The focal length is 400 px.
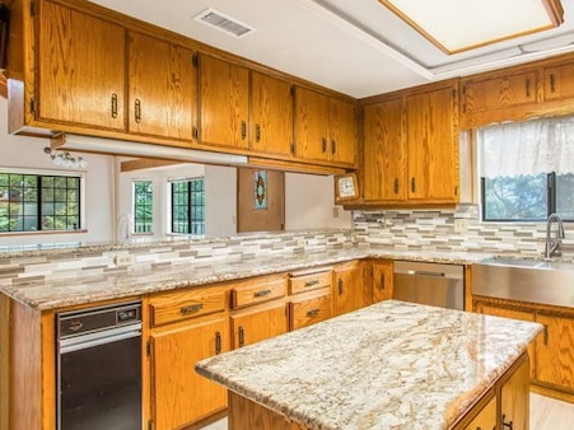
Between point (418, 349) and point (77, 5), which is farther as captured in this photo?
point (77, 5)

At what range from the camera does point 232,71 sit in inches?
116

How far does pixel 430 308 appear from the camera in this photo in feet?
5.34

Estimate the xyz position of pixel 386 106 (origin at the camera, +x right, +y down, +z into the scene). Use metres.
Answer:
(0.98, -1.06, 3.83)

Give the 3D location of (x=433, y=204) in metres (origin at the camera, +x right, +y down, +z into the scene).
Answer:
(1.34, -0.10, 3.51)

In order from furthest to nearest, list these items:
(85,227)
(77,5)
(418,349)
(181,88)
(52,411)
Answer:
(85,227), (181,88), (77,5), (52,411), (418,349)

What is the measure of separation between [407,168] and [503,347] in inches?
106

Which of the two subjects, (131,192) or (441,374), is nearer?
(441,374)

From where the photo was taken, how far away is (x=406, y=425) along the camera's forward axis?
2.46ft

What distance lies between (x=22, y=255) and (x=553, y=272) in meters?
3.19

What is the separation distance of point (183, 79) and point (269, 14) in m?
0.73

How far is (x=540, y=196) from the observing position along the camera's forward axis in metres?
3.18

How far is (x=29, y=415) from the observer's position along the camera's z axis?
1.98 m

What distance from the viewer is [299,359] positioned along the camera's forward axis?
1.14 m

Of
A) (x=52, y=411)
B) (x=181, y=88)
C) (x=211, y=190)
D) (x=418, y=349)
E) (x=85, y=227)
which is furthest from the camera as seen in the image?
(x=85, y=227)

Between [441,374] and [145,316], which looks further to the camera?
[145,316]

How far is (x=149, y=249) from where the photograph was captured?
2.79 m

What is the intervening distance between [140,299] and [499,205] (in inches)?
118

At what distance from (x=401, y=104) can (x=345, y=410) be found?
3.37m

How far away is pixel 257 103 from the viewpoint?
3.13 metres

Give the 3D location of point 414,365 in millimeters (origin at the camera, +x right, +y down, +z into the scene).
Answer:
(348, 410, 1049)

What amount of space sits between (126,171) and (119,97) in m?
6.90

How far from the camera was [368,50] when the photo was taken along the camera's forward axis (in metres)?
2.76
